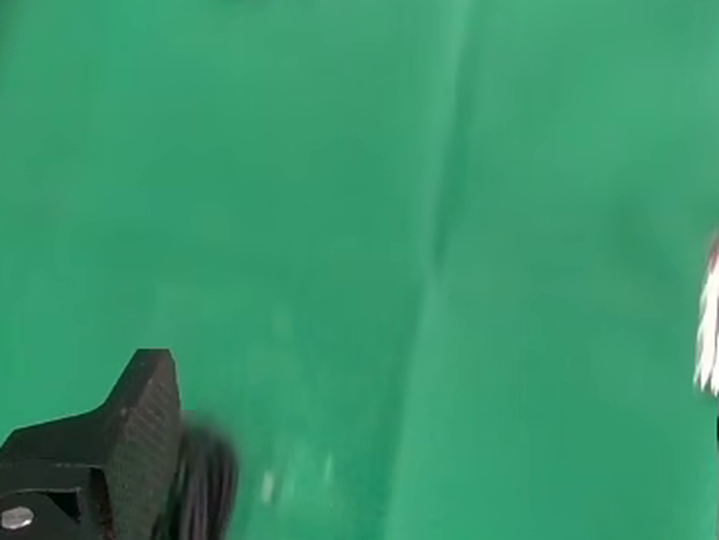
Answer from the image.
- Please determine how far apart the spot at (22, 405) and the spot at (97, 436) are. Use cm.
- About 27.0 centimetres.
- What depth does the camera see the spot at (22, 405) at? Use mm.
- Around 370 millimetres.
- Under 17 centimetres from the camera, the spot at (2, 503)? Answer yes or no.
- yes
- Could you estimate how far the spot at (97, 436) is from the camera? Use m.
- Close to 0.125 metres.
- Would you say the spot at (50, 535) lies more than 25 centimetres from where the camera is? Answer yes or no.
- no
